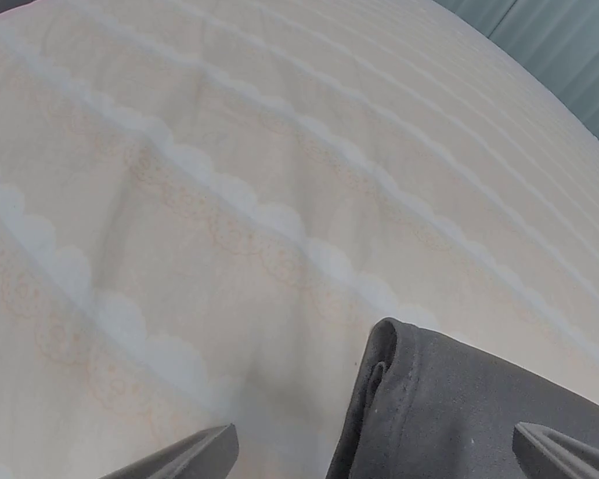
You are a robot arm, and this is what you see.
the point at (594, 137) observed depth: 707 mm
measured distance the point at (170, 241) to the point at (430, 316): 131 mm
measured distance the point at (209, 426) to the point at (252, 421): 16 mm
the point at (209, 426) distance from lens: 95 mm
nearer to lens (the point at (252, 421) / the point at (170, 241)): The point at (252, 421)
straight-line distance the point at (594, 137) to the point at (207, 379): 1258 mm
